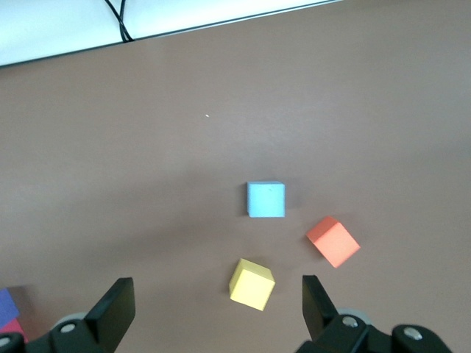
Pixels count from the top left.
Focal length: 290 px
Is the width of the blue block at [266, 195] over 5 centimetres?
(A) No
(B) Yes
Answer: B
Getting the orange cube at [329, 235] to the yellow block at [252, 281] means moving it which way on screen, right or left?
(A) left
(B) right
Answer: A
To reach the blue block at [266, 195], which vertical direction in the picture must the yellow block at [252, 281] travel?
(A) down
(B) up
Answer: B
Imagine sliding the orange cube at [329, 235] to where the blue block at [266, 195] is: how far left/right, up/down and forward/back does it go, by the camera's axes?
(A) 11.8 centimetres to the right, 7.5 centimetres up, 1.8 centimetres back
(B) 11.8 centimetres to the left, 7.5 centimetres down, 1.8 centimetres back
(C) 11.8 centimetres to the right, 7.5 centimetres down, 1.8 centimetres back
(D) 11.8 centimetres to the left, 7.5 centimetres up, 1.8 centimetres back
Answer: D
